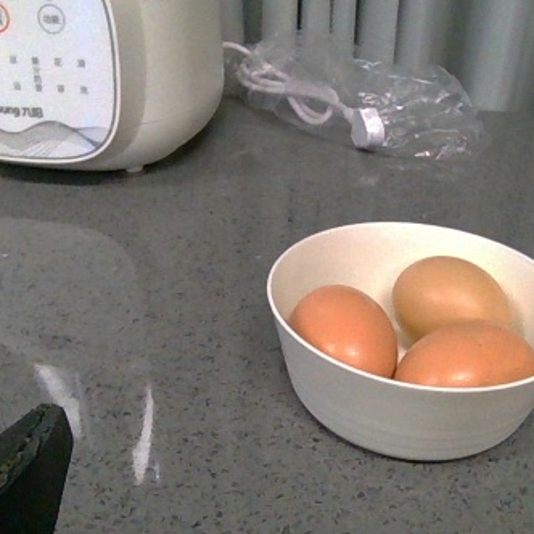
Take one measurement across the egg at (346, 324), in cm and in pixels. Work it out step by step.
Physical size ≈ 4.4 cm
Endpoints: (302, 298), (396, 354)
Size in pixels = √((396 − 302)² + (354 − 298)²) = 109 px
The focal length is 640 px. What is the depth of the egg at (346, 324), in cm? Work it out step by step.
Distance from the camera = focal length × physical size ÷ size in pixels = 640 × 4.4 ÷ 109 = 25.8 cm
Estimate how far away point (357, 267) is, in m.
0.30
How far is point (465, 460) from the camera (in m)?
0.24
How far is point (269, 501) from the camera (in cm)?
21.9
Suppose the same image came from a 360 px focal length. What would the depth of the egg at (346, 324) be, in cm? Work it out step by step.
Distance from the camera = focal length × physical size ÷ size in pixels = 360 × 4.4 ÷ 109 = 14.5 cm
